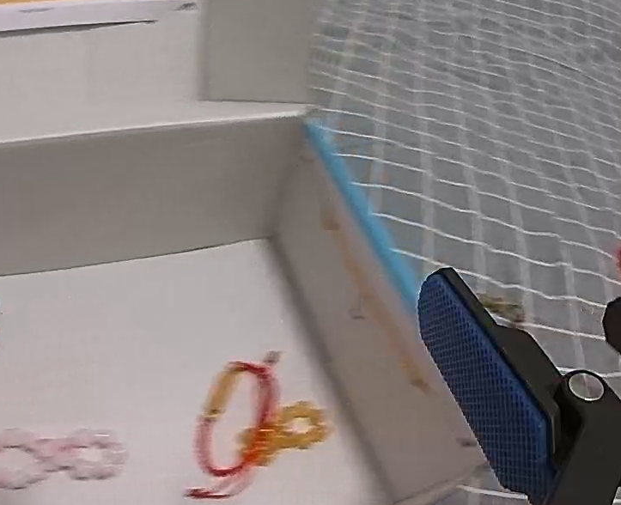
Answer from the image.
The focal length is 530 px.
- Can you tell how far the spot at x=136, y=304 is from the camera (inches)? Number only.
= 13.6
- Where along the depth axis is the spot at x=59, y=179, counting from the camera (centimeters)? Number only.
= 28.0
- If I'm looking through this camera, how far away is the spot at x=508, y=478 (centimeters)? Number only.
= 8.1
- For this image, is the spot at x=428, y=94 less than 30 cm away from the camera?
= No.
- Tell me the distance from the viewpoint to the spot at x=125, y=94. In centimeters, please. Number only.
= 47.6
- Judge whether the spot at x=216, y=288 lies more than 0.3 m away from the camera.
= Yes.
